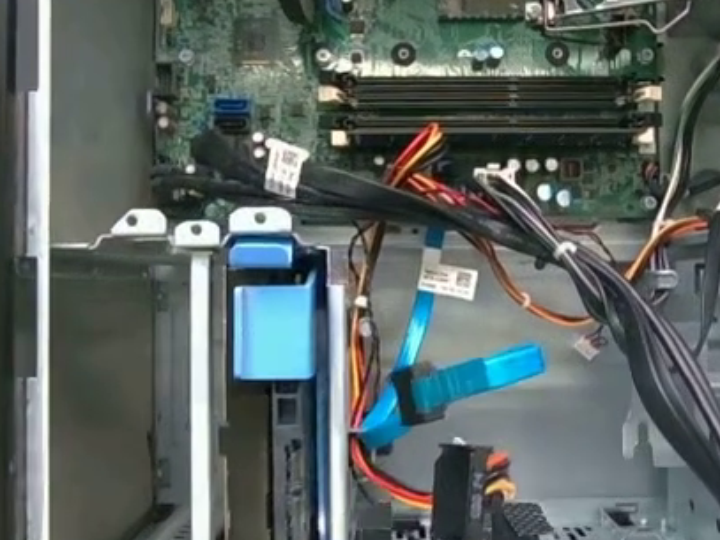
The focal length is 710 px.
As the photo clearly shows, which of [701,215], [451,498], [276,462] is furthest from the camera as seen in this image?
[701,215]

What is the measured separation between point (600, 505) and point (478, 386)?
158 mm

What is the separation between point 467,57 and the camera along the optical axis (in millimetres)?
339

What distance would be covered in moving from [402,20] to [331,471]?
0.23 m

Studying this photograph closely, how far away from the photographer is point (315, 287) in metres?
0.21

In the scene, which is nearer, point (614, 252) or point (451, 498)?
point (451, 498)

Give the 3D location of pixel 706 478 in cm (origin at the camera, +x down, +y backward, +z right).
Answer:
(6.8, -22.1, 11.3)

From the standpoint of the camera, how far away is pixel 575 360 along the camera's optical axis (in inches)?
13.73

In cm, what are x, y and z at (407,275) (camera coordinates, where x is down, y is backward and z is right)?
(0.3, -35.0, 2.4)

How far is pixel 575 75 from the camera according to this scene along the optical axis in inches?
12.98

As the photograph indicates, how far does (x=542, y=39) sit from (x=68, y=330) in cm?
24.8

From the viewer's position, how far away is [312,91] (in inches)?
13.41

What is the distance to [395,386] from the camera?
262 mm

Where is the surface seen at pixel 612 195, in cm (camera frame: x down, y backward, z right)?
(-3.6, -33.4, 12.3)

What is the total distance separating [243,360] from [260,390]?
11mm

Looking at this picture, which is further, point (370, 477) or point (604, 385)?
point (604, 385)

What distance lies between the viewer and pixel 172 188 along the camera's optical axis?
30.3cm

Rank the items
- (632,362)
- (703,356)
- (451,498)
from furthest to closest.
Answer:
(703,356)
(632,362)
(451,498)

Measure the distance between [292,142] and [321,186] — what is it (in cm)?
8.2

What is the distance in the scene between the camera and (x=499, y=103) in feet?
1.08

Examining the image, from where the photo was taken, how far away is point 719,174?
339 millimetres

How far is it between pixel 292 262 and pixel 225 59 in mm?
179

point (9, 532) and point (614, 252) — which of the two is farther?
point (614, 252)
